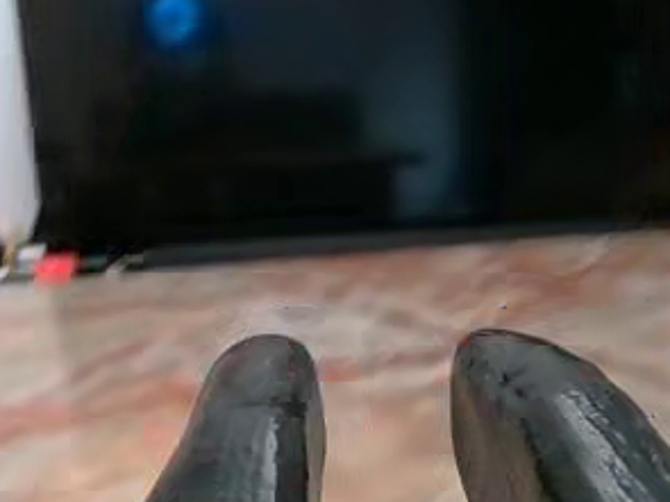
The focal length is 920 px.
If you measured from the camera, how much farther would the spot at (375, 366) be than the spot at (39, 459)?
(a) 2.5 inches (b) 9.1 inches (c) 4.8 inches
(c)

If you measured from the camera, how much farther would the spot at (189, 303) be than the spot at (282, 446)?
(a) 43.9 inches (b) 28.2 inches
(b)

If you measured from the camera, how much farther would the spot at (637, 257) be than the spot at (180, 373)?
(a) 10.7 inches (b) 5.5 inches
(a)

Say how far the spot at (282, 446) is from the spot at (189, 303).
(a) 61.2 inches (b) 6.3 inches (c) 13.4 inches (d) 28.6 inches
(d)

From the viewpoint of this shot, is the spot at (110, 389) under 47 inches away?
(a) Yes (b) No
(a)

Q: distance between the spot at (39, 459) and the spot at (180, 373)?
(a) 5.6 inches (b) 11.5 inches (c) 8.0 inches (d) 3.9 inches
(a)

